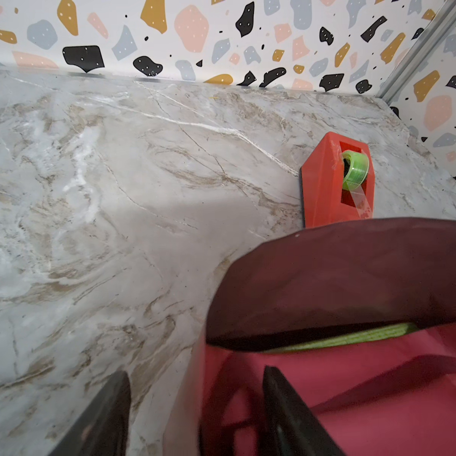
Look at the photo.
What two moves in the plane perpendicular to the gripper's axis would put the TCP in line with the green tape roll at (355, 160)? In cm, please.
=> Right by 18.4 cm, up by 3.4 cm
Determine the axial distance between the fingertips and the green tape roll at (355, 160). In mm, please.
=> Approximately 233 mm
